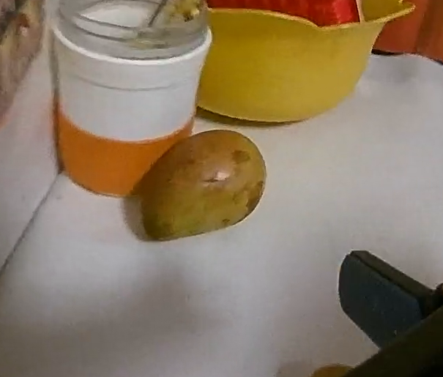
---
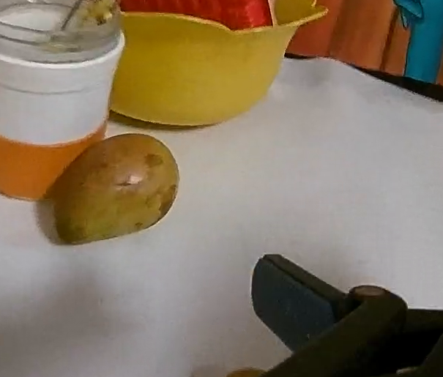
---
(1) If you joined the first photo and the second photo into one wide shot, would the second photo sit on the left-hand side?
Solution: no
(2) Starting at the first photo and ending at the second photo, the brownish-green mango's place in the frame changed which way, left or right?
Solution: left
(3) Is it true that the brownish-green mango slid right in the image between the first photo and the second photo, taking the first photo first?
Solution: no
